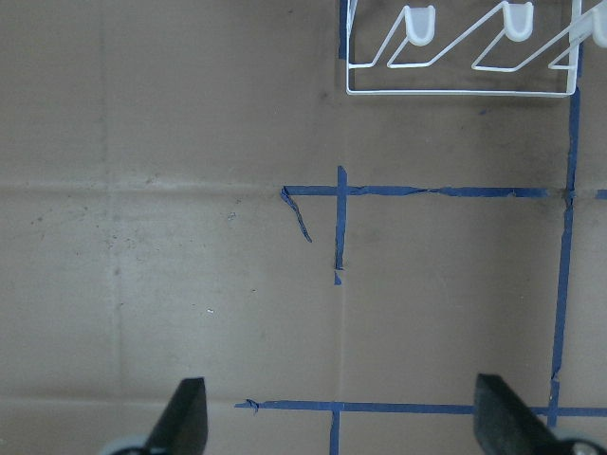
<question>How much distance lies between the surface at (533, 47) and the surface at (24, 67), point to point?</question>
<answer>It's about 52.9 cm.</answer>
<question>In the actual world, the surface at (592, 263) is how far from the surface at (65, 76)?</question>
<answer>Somewhere around 59.0 cm.</answer>
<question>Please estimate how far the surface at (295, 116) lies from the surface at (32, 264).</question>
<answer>Estimated: 33.2 cm.</answer>
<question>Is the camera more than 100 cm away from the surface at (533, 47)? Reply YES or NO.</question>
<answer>NO</answer>
